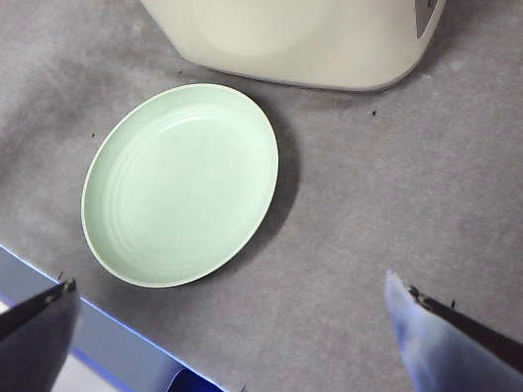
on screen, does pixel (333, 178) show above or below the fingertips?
above
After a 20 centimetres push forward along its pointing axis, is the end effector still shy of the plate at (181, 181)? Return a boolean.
true
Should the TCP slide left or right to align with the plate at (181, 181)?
left
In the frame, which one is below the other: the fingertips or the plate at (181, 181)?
the fingertips
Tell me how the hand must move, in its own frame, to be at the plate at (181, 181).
left by 5.2 centimetres, then down by 6.0 centimetres, then forward by 28.8 centimetres
